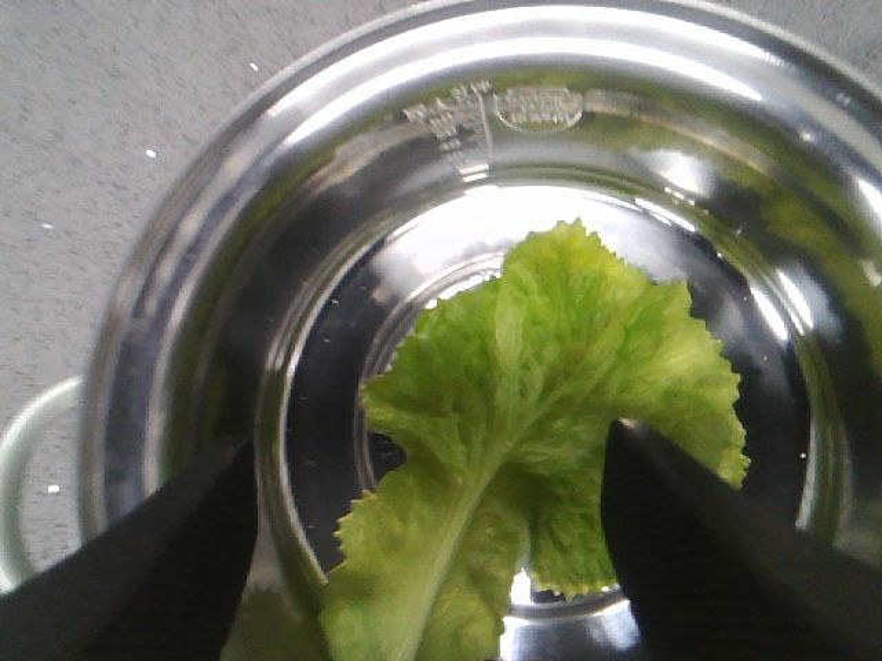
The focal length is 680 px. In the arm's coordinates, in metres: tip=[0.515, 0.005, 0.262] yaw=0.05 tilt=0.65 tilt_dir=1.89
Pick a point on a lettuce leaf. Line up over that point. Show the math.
Lettuce leaf: at (500, 395)
Spot straight below the gripper: (486, 470)
Error right in the picture ≈ 0.005 m
Error up in the picture ≈ 0.025 m
Picture right, in the arm's axes = (cos(yaw), sin(yaw)) = (cos(0.05), sin(0.05)) = (0.999, 0.050)
Picture up, in the arm's axes = (-sin(yaw), cos(yaw)) = (-0.050, 0.999)
Move = error right × picture right + error up × picture up = 0.005 × (0.999, 0.050) + 0.025 × (-0.050, 0.999) = (0.004, 0.025) m
Goal = tip + move = (0.515, 0.005) + (0.004, 0.025) = (0.519, 0.030) m
Length of the move = √(0.004² + 0.025²) = 0.025 m
Lined up already (within 0.02 m)? 0.025 ≥ 0.02, so no
